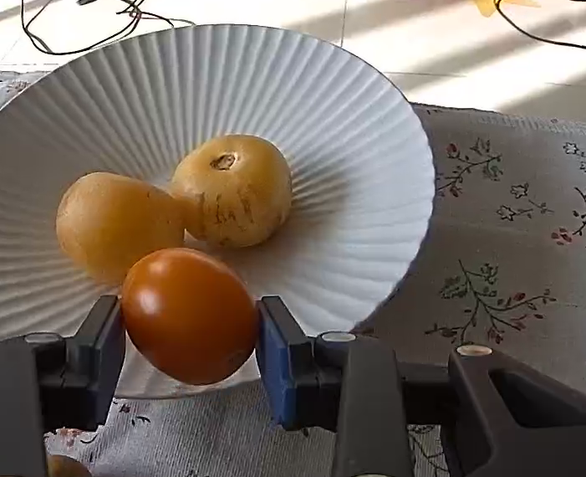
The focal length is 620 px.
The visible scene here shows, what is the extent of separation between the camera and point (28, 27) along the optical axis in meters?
1.03

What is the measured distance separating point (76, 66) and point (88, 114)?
3.0 cm

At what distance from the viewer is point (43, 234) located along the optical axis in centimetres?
25.5

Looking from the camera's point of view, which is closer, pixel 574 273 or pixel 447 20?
pixel 574 273

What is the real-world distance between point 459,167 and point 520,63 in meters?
0.69

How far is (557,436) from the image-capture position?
0.07m

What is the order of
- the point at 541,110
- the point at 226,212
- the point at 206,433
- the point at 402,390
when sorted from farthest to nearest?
the point at 541,110 > the point at 226,212 > the point at 206,433 > the point at 402,390

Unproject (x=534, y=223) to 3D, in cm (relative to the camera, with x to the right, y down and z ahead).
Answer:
(11.2, -0.5, 27.3)

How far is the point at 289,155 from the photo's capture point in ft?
0.94

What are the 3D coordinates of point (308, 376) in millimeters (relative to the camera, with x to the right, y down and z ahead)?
(3, 24, 106)

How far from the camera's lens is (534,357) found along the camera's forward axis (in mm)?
229

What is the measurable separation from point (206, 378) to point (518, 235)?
0.598 feet

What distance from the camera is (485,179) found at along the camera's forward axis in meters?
0.29

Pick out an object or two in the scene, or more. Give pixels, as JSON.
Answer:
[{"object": "small brownish fruit", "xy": [65, 474]}]

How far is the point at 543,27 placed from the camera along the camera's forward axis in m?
0.96

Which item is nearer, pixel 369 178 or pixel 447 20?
pixel 369 178

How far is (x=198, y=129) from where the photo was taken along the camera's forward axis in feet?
0.99

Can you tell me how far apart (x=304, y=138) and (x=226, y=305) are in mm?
163
